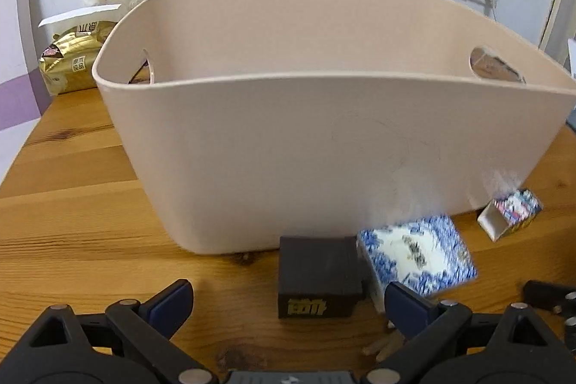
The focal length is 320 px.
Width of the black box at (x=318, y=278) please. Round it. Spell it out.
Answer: four centimetres
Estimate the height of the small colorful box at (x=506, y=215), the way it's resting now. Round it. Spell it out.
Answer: two centimetres
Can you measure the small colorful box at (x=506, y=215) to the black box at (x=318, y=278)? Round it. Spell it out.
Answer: fourteen centimetres
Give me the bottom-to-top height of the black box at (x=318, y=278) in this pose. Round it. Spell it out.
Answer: three centimetres
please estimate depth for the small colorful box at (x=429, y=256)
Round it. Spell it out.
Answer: sixteen centimetres
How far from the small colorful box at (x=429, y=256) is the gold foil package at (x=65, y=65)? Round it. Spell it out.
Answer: forty-three centimetres
